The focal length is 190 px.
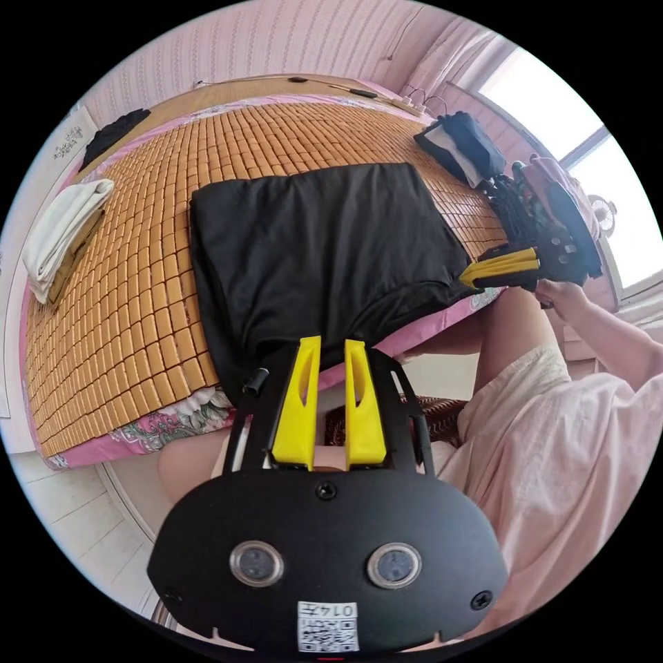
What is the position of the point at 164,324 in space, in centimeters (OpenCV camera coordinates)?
(-22.4, -1.8, 19.9)

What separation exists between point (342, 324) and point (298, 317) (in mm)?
57

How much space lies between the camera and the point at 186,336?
205 millimetres

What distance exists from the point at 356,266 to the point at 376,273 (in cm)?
3.2

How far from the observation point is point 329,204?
0.27 m

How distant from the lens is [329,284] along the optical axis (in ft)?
0.83

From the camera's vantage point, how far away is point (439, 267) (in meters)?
0.30

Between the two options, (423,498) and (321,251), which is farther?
(321,251)

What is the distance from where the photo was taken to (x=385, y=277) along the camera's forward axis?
0.27 m

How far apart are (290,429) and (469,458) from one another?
0.27 m

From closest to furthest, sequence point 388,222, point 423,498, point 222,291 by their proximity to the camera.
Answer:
point 423,498 → point 222,291 → point 388,222

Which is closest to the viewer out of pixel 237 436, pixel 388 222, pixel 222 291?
pixel 237 436

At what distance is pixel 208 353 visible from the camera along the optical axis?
0.680 ft

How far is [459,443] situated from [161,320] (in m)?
0.51

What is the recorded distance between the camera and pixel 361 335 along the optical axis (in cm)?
25.6

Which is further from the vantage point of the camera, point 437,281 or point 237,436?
point 437,281

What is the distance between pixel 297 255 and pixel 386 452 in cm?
25.3

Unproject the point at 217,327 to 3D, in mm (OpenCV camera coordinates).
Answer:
(-143, -14, 212)

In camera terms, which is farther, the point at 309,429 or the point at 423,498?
the point at 309,429

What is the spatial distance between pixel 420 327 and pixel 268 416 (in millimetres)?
302

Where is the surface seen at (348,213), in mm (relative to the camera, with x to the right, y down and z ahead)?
(23, -203, 276)

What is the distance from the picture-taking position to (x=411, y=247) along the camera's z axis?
293 mm

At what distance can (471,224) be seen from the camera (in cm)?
38.0
